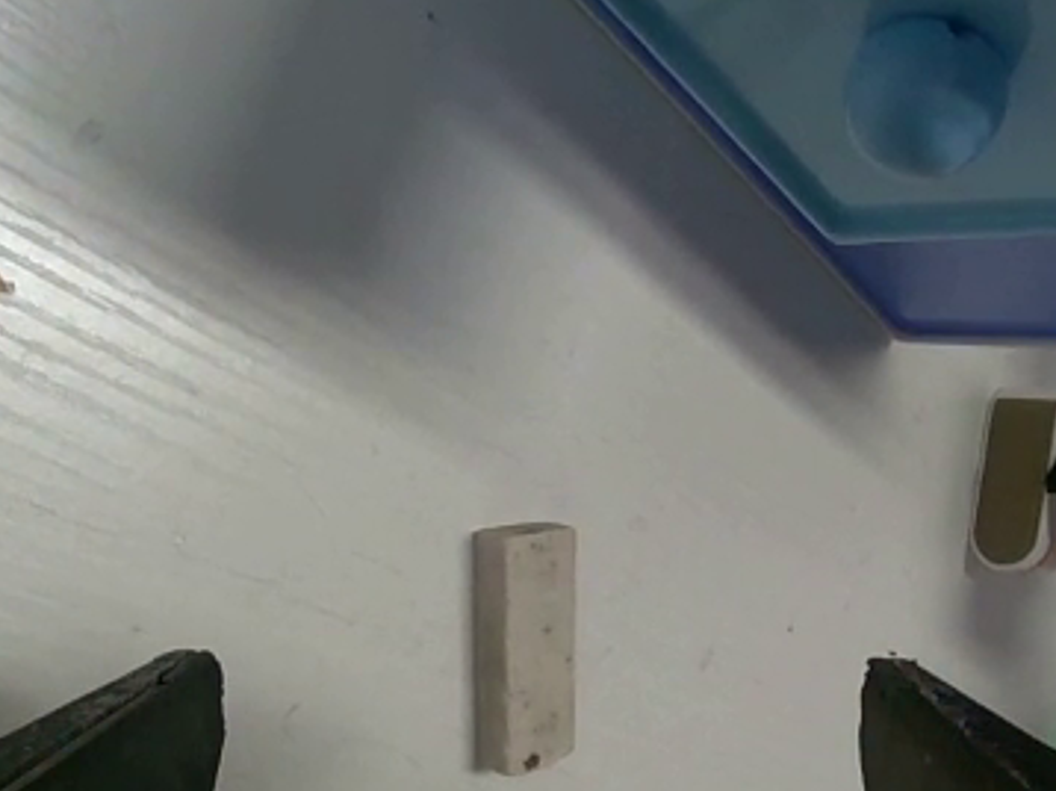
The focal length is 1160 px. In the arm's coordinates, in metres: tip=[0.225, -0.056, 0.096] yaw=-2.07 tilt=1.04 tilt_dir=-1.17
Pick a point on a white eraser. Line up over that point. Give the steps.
White eraser: at (523, 562)
Going straight down, the gripper lands at: (199, 596)
Error right in the image ≈ 0.068 m
Error up in the image ≈ 0.001 m
Image right, in the arm's axes = (cos(yaw), sin(yaw)) = (cos(-2.07), sin(-2.07)) = (-0.479, -0.878)
Image up, in the arm's axes = (-sin(yaw), cos(yaw)) = (0.878, -0.479)
Move = error right * image right + error up * image up = 0.068 * (-0.479, -0.878) + 0.001 * (0.878, -0.479) = (-0.032, -0.060) m
Target = tip + move = (0.225, -0.056) + (-0.032, -0.060) = (0.193, -0.116) m
Distance to move = sqrt((-0.032)^2 + (-0.060)^2) = 0.068 m
Lined up before the move (within 0.02 m)? 0.068 >= 0.02, so no
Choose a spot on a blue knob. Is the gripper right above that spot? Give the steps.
Blue knob: at (930, 84)
Going straight down, the gripper lands at: (199, 596)
Error right in the image ≈ 0.027 m
Error up in the image ≈ 0.073 m
Image right, in the arm's axes = (cos(yaw), sin(yaw)) = (cos(-2.07), sin(-2.07)) = (-0.479, -0.878)
Image up, in the arm's axes = (-sin(yaw), cos(yaw)) = (0.878, -0.479)
Move = error right * image right + error up * image up = 0.027 * (-0.479, -0.878) + 0.073 * (0.878, -0.479) = (0.051, -0.059) m
Target = tip + move = (0.225, -0.056) + (0.051, -0.059) = (0.276, -0.115) m
Distance to move = sqrt(0.051^2 + (-0.059)^2) = 0.078 m
Lined up (within 0.02 m)? 0.078 >= 0.02, so no
